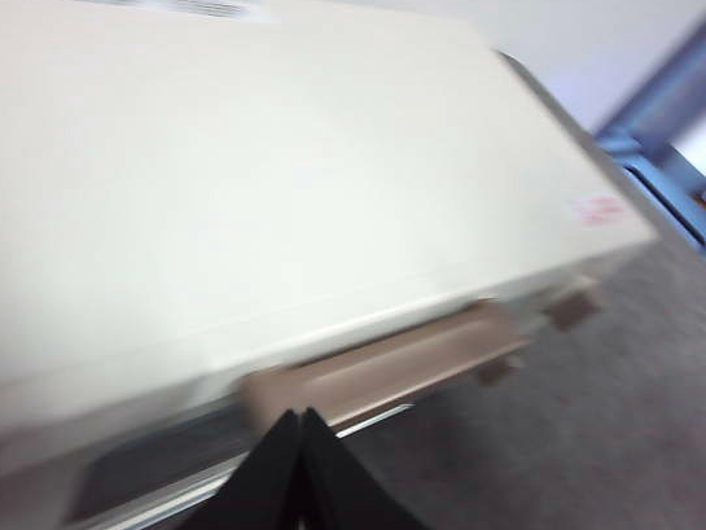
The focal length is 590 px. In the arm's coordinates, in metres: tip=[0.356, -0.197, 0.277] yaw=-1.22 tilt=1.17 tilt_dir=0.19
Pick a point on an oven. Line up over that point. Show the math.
Oven: at (200, 167)
Where the gripper would land: (246, 508)
Gap right in the picture ≈ -0.030 m
Gap up in the picture ≈ 0.121 m
Picture right, in the arm's axes = (cos(yaw), sin(yaw)) = (cos(-1.22), sin(-1.22)) = (0.344, -0.939)
Picture up, in the arm's axes = (-sin(yaw), cos(yaw)) = (0.939, 0.344)
Move = gap right * picture right + gap up * picture up = -0.030 * (0.344, -0.939) + 0.121 * (0.939, 0.344) = (0.103, 0.070) m
Goal = tip + move = (0.356, -0.197) + (0.103, 0.070) = (0.459, -0.127) m
Distance to move = sqrt(0.103^2 + 0.070^2) = 0.125 m
Lined up before the move (within 0.02 m)? 0.125 >= 0.02, so no
